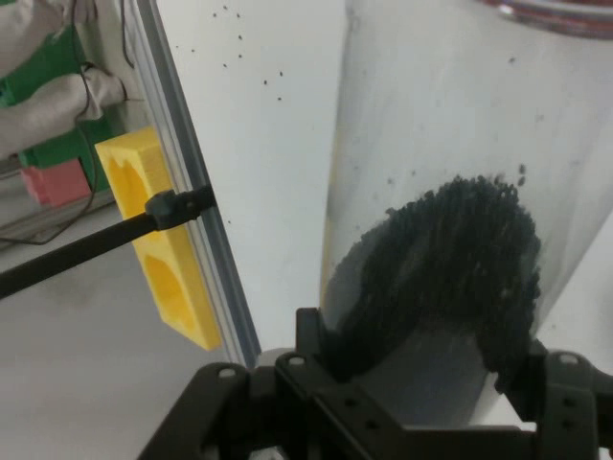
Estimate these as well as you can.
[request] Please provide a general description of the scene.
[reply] A black gripper is positioned over a white surface, with a mass of dark granular material between its jaws and a few stray grains scattered nearby. A metal rail runs along the edge of the surface, with a black rod joined to it and a yellow piece with rounded hollows beside it. In the background, there are pale grey robotic arm parts along with green and reddish objects.
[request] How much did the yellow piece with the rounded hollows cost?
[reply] The photo does not show its price.
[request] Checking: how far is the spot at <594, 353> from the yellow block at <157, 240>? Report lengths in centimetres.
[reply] 62.9
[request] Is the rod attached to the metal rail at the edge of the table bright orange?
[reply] No, the rod attached to the metal rail is black.
